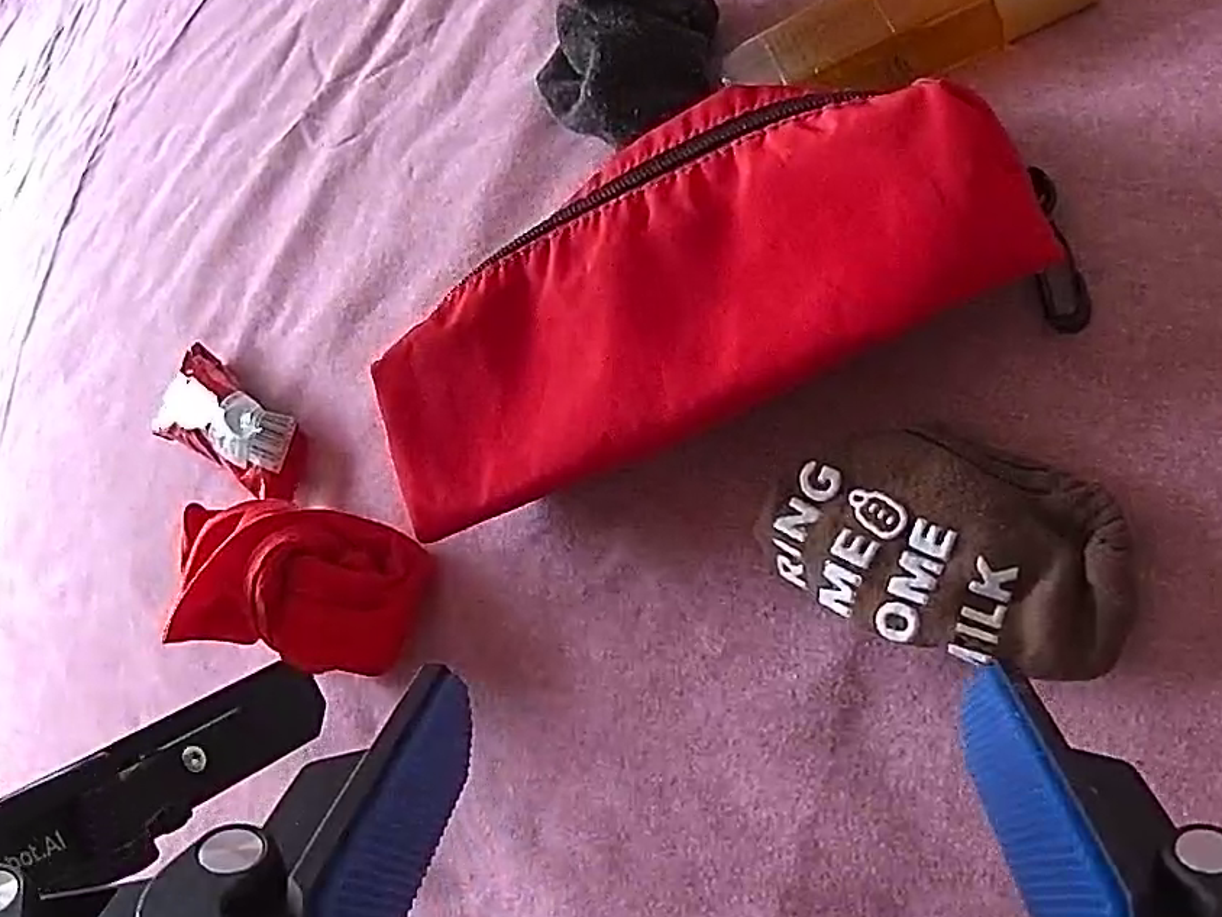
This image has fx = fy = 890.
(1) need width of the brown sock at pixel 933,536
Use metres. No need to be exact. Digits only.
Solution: 0.05
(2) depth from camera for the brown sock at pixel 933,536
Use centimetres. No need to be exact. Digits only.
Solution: 20
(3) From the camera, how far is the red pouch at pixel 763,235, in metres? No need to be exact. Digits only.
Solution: 0.22
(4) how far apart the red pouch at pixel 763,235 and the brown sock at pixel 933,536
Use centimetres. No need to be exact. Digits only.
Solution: 8
